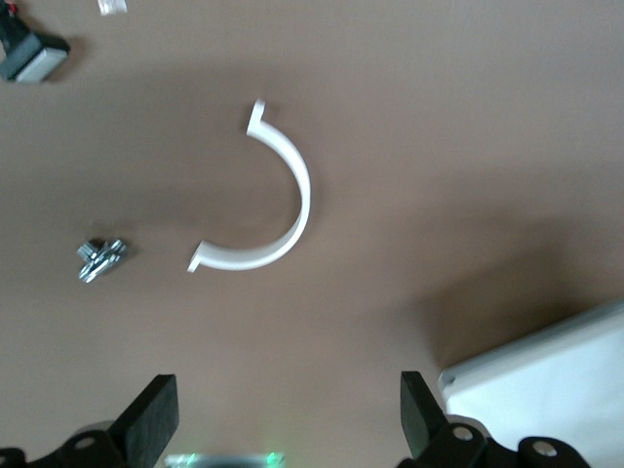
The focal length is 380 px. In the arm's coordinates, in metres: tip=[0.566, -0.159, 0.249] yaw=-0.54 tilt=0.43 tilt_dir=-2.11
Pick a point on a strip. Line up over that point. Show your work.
Strip: pixel (304, 195)
Spot straight below the gripper: (302, 180)
Gap right in the picture ≈ 0.002 m
Gap up in the picture ≈ -0.016 m
Picture right, in the arm's axes = (cos(yaw), sin(yaw)) = (cos(-0.54), sin(-0.54)) = (0.858, -0.514)
Picture up, in the arm's axes = (-sin(yaw), cos(yaw)) = (0.514, 0.858)
Move = gap right * picture right + gap up * picture up = 0.002 * (0.858, -0.514) + (-0.016) * (0.514, 0.858) = (-0.007, -0.015) m
New position = tip + move = (0.566, -0.159) + (-0.007, -0.015) = (0.559, -0.174) m
Length of the move = sqrt((-0.007)^2 + (-0.015)^2) = 0.017 m
Lined up before the move (within 0.02 m)? 0.017 < 0.02, so yes
